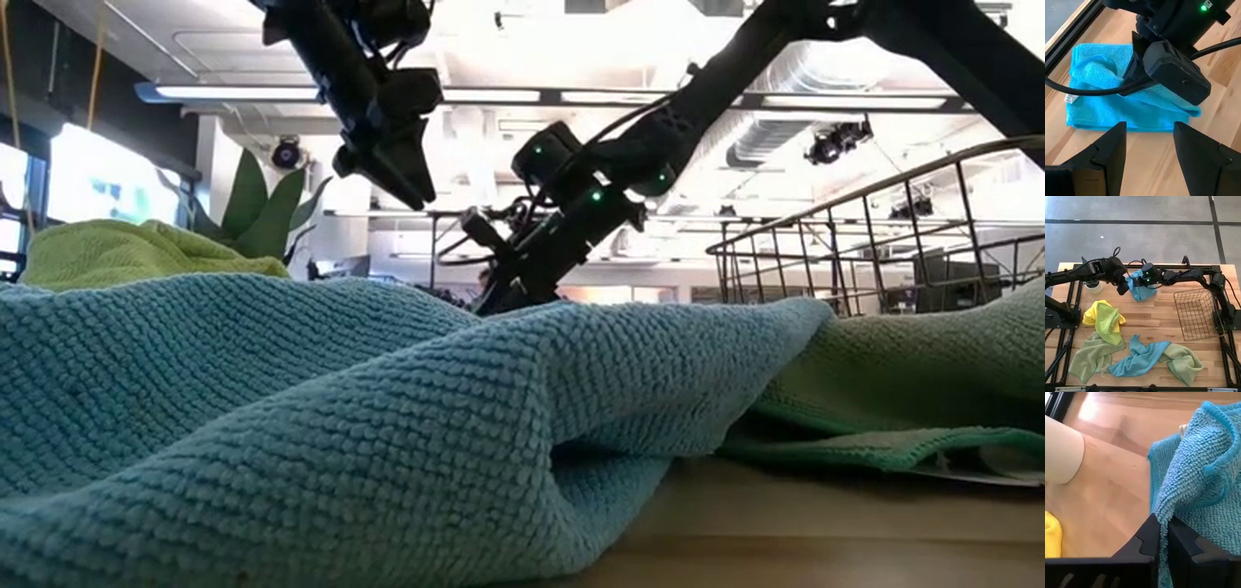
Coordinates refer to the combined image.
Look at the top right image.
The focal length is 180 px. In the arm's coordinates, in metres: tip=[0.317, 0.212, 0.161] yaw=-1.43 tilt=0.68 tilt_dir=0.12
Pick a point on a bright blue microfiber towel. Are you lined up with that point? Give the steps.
Bright blue microfiber towel: pixel (1105, 112)
Going straight down, the gripper lands at: (1142, 147)
Gap right in the image: about -0.054 m
Gap up in the image: about 0.049 m
Image right, in the arm's axes = (cos(yaw), sin(yaw)) = (cos(-1.43), sin(-1.43)) = (0.140, -0.990)
Image up, in the arm's axes = (-sin(yaw), cos(yaw)) = (0.990, 0.140)
Move = gap right * image right + gap up * image up = -0.054 * (0.140, -0.990) + 0.049 * (0.990, 0.140) = (0.041, 0.060) m
Goal = tip + move = (0.317, 0.212) + (0.041, 0.060) = (0.358, 0.272) m
Distance to move = sqrt(0.041^2 + 0.060^2) = 0.073 m
Lined up (within 0.02 m)? 0.073 >= 0.02, so no
